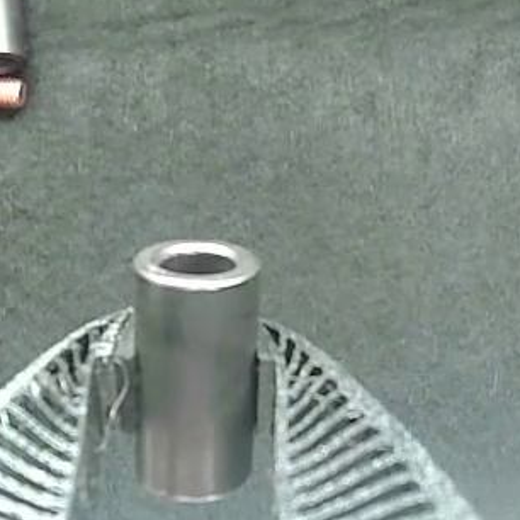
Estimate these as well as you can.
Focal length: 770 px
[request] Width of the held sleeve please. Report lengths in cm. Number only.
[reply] 1.8
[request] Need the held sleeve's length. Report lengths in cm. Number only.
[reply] 4.0
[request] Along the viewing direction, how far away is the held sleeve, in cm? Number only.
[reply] 11.5
